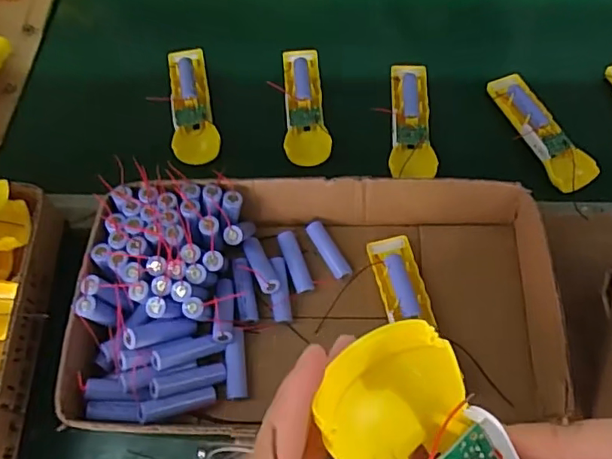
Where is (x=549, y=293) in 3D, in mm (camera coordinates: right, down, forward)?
(212, 55, 462)

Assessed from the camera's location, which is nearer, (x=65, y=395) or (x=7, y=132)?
(x=65, y=395)

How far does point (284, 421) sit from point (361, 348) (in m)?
0.04

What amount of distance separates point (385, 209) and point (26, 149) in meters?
0.46

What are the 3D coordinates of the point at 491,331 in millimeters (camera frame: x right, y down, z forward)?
(177, 97, 511)

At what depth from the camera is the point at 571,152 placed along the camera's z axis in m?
0.59

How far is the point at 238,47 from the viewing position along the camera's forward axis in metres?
1.01

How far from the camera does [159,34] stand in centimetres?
92.4

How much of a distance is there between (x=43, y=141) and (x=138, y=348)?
385mm

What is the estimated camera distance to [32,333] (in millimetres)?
502

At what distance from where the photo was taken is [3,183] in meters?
0.51

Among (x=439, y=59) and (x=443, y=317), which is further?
(x=439, y=59)

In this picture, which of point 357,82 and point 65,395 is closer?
point 65,395

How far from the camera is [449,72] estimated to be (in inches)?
41.68

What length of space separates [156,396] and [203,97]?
0.34m

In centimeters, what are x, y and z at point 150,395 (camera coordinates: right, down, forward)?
(-13.1, 14.1, 47.1)

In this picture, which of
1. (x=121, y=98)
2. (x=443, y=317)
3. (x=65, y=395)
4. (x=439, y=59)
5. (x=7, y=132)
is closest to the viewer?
(x=65, y=395)

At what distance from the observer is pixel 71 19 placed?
0.79 meters

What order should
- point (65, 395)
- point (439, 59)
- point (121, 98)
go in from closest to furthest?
point (65, 395) < point (121, 98) < point (439, 59)

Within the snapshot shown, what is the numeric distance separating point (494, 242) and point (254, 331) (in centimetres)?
25.8

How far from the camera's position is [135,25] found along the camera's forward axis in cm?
89.0

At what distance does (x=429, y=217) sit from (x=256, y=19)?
2.052ft

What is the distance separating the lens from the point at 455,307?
0.52 meters
